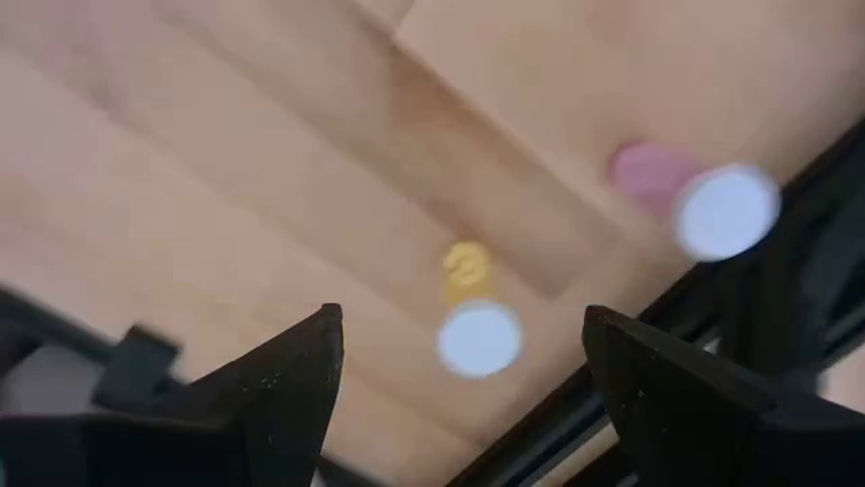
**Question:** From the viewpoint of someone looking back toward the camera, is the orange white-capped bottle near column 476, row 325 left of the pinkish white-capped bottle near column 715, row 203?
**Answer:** No.

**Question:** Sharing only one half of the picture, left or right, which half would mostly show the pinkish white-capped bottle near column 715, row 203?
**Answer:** Right.

